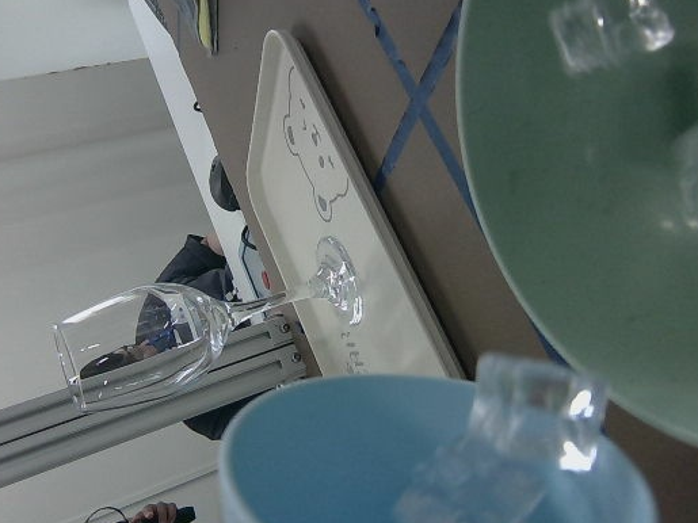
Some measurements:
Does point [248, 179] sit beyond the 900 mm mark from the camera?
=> no
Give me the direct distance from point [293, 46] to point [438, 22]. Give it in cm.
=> 15.6 cm
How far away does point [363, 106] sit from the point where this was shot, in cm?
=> 36.3 cm
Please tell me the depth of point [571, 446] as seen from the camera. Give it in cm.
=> 16.1 cm
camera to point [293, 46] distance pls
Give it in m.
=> 0.408 m
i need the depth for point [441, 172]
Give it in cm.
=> 30.8 cm
